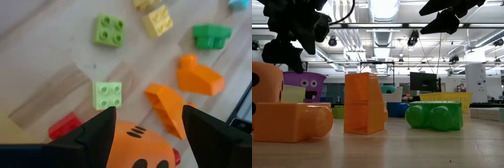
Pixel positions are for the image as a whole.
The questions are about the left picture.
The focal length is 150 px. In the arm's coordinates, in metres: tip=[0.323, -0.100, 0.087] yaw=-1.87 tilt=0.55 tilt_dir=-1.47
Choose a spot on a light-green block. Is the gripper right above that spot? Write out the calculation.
Light-green block: at (107, 95)
Spot straight below the gripper: (110, 93)
Error right in the picture ≈ -0.003 m
Error up in the picture ≈ -0.003 m
Picture right, in the arm's axes = (cos(yaw), sin(yaw)) = (cos(-1.87), sin(-1.87)) = (-0.295, -0.956)
Picture up, in the arm's axes = (-sin(yaw), cos(yaw)) = (0.956, -0.295)
Move = error right × picture right + error up × picture up = -0.003 × (-0.295, -0.956) + (-0.003) × (0.956, -0.295) = (-0.002, 0.004) m
Goal = tip + move = (0.323, -0.100) + (-0.002, 0.004) = (0.321, -0.096) m
Distance to move = √((-0.002)² + 0.004²) = 0.004 m
Lined up (within 0.02 m)? 0.004 < 0.02, so yes
